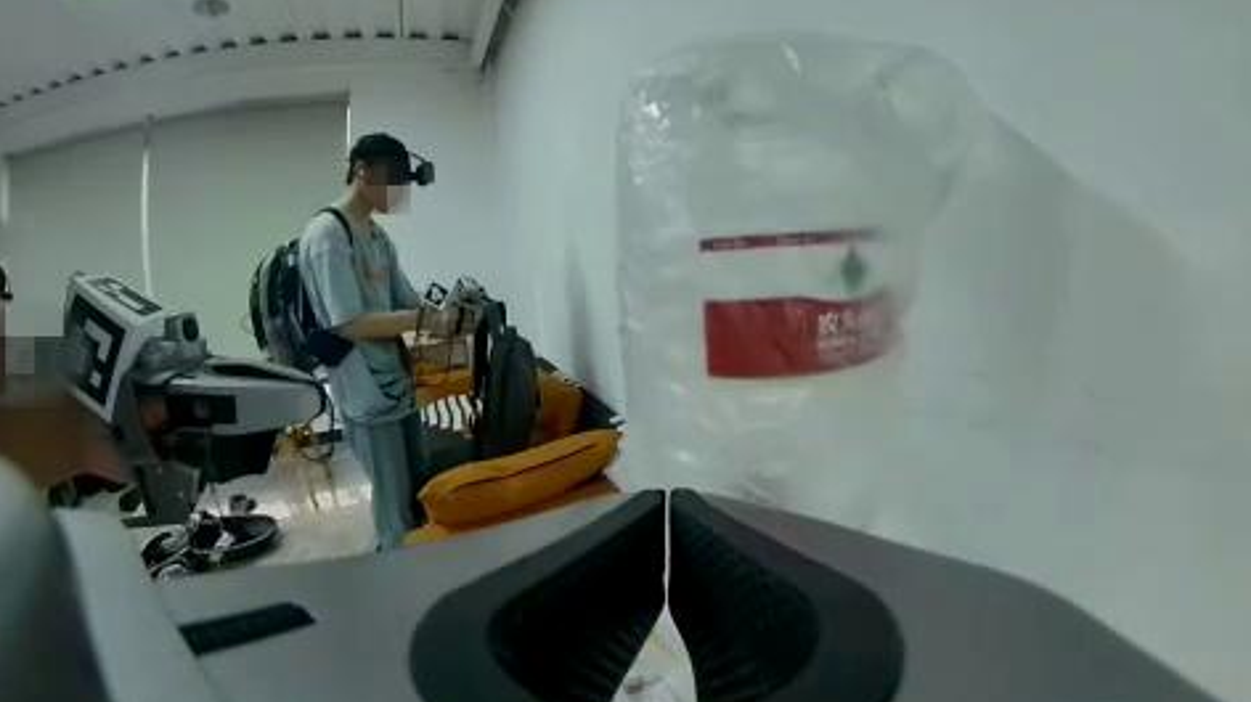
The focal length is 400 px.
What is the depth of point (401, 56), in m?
2.149
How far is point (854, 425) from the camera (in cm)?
28.5
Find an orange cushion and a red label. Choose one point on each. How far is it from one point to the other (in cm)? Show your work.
Orange cushion: pixel (515, 478), depth ≈ 86.4 cm
Red label: pixel (799, 332), depth ≈ 25.6 cm
Offset in the image plane ≈ 60.2 cm
Depth offset = 86.4 − 25.6 = 60.8 cm
Distance = √(offset in the image plane² + depth offset²) = √(60.2² + 60.8²) = 85.6 cm
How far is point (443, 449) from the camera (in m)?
1.503
